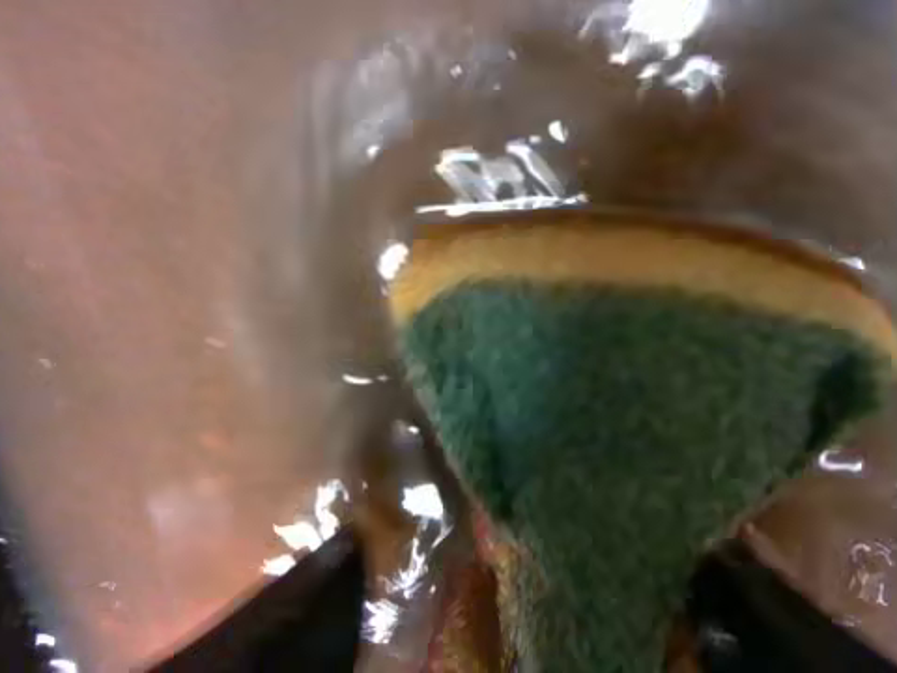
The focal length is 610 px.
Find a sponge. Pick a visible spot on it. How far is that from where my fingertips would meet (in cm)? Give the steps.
Where the fingertips would meet: at (525, 557), depth ≈ 9.5 cm
Sponge: at (641, 357), depth ≈ 6.7 cm
Forward = object depth - fingertip depth = 6.7 - 9.5 = -2.8 cm
Right of the fingertips ≈ 1.3 cm
Down from the fingertips ≈ -3.2 cm
Straight-line distance = √(forward² + right² + down²) = √((-2.8)² + 1.3² + (-3.2)²) = 4.4 cm
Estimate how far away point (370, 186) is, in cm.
7.8
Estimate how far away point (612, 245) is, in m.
0.070
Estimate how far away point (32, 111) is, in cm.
8.5
